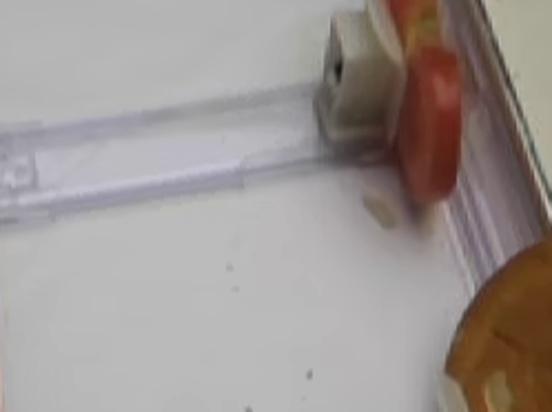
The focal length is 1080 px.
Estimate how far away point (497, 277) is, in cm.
31.5
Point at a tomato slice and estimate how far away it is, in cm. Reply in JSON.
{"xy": [428, 122], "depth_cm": 31.7}
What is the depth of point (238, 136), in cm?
38.0
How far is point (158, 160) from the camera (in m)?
0.378
